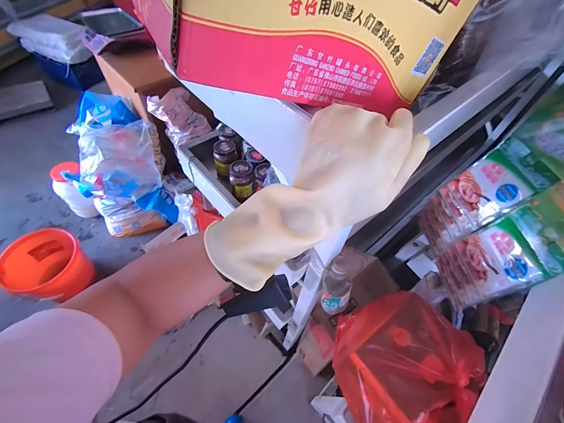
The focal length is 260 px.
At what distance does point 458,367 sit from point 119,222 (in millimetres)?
1902

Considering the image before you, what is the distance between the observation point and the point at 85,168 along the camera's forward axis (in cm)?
133.9

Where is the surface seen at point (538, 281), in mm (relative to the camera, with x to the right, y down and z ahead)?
(468, 127, 473)

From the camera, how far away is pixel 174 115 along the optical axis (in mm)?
1502

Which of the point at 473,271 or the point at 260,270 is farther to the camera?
the point at 473,271

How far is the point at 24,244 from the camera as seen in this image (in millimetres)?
1405

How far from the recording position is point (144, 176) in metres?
1.591

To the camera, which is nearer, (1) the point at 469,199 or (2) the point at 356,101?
(2) the point at 356,101

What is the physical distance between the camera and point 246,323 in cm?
135.0

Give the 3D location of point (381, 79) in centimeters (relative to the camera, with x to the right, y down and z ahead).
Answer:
(11.1, -14.7, 29.1)

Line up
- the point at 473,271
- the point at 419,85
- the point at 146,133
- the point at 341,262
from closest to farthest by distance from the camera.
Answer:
1. the point at 419,85
2. the point at 341,262
3. the point at 473,271
4. the point at 146,133

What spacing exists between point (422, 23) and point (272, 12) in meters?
0.167

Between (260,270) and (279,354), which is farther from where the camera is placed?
(279,354)

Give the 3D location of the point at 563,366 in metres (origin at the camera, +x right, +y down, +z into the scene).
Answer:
(0.353, 0.194, 0.325)

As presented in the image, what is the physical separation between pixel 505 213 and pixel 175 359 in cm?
147.4

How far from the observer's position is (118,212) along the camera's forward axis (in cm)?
169.2

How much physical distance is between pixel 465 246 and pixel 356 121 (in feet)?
1.765

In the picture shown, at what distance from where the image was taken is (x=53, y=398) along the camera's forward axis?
6.60 inches

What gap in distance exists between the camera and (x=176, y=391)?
3.777ft

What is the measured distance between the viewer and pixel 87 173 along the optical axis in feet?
4.354

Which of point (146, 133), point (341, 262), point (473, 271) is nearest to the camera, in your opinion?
point (341, 262)

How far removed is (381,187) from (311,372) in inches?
46.55

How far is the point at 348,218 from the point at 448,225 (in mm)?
546
